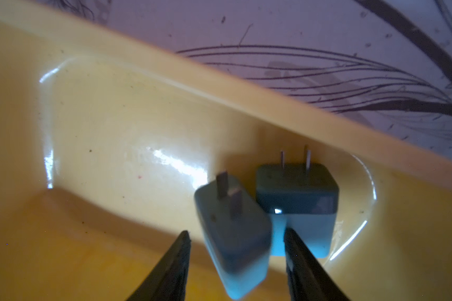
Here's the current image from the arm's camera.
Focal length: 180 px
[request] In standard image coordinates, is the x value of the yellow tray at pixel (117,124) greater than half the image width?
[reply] no
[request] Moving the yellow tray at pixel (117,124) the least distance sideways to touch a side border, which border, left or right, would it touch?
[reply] left
